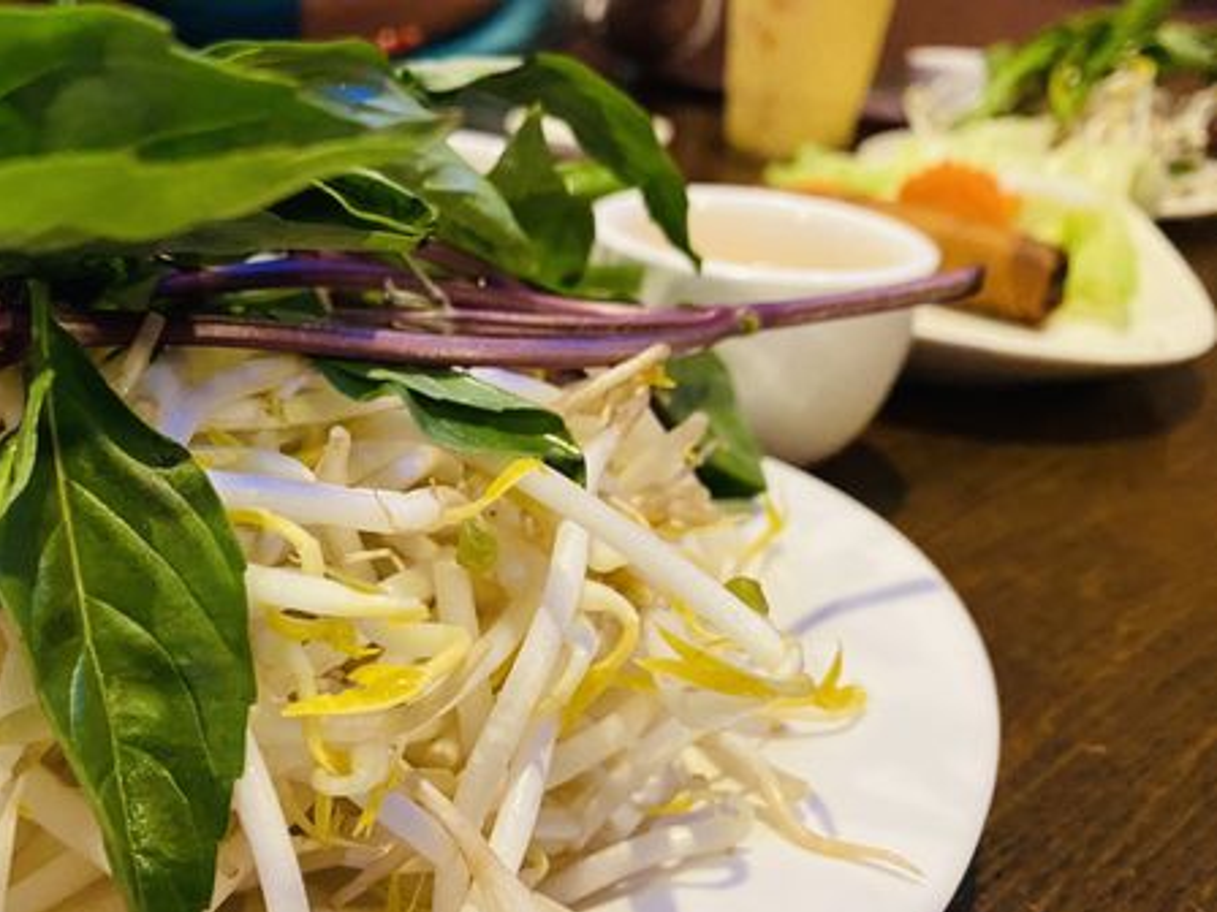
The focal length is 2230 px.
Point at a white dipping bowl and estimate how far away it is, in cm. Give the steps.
Pixel: (778, 267)
Endpoints: (618, 194), (886, 389)
Size in pixels = √((886 - 618)² + (389 - 194)²) = 331 px
True size ≈ 8.2 cm
Distance from the camera = focal length × true size / size in pixels = 2230 × 8.2 / 331 = 55.2 cm
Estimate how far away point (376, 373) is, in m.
0.398
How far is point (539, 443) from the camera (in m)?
0.393
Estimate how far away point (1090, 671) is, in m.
0.488
